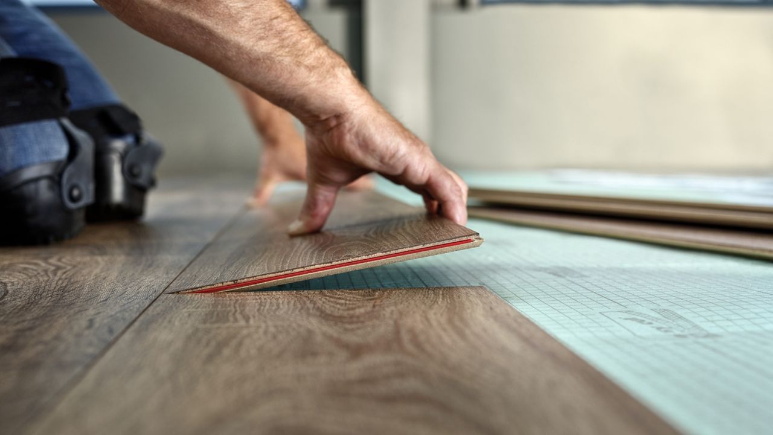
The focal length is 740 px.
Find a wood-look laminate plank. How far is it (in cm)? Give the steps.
Position in the image: (342, 371)
Opposite edges: (92, 371), (671, 431)
Span in pixels = sqrt((671 - 92)**2 + (431 - 371)**2) = 582 px
Real span ~ 23.1 cm
Depth = focal length * real span / span in pixels = 740 * 23.1 / 582 = 29.4 cm
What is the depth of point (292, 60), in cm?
43.2
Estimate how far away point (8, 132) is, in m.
0.529
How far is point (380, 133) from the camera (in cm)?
45.1
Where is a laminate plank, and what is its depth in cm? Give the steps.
Position in the image: (323, 249)
Opposite edges: (176, 280), (477, 233)
Span in pixels = sqrt((477 - 176)**2 + (280 - 233)**2) = 305 px
Real span ~ 19.0 cm
Depth = focal length * real span / span in pixels = 740 * 19.0 / 305 = 46.1 cm
